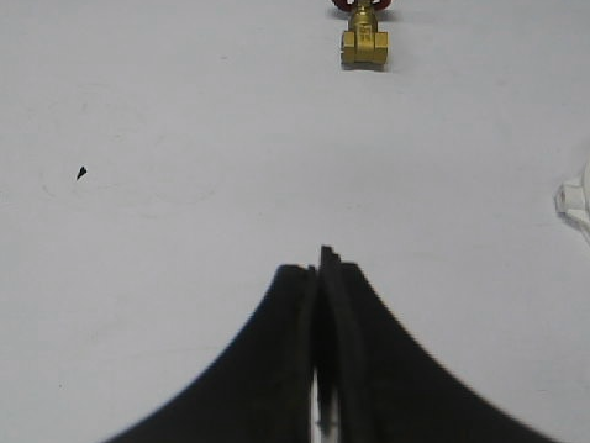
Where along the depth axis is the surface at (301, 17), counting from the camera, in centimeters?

Close to 48.2 cm.

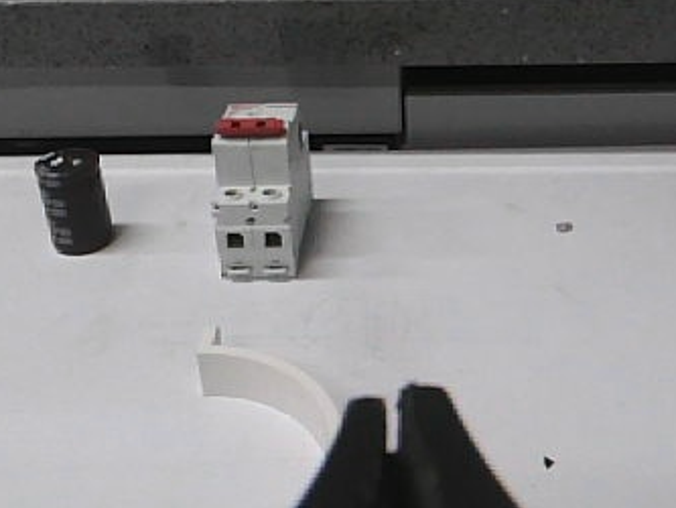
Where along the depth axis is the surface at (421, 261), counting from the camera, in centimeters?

Close to 48.1 cm.

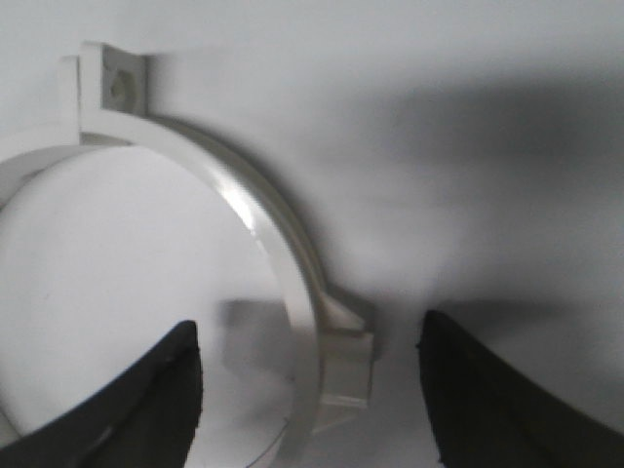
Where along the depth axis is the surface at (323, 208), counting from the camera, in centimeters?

Close to 12.2 cm.

